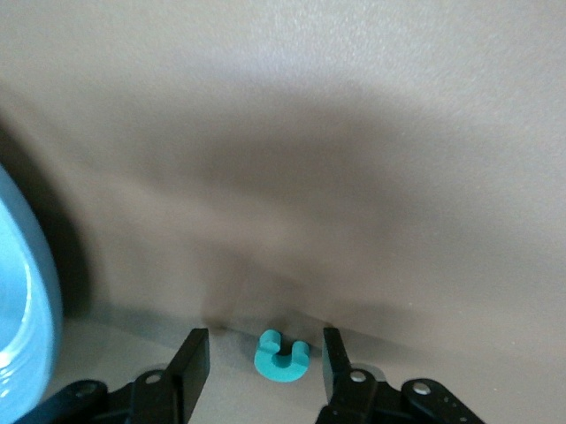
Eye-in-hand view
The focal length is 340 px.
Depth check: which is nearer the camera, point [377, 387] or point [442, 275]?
That would be point [377, 387].
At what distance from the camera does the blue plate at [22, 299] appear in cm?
Its depth is about 15.2 cm.
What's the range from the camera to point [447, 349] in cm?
15.4 cm.
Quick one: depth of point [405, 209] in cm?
Close to 13.1 cm.
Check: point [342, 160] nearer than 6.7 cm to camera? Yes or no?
no
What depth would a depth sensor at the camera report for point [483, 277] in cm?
Estimated at 14.0 cm.
